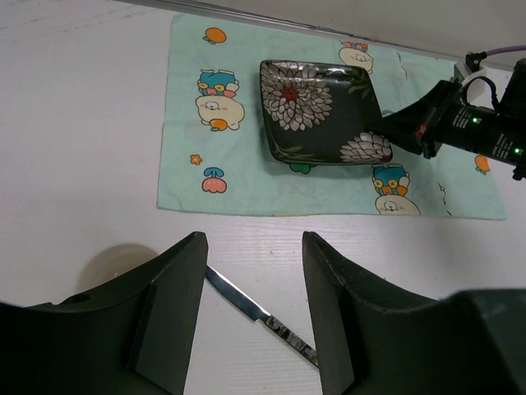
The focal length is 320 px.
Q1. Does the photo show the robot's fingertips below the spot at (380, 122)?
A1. yes

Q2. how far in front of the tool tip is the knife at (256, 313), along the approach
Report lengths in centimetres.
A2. 5

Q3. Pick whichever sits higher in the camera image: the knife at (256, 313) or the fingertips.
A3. the fingertips

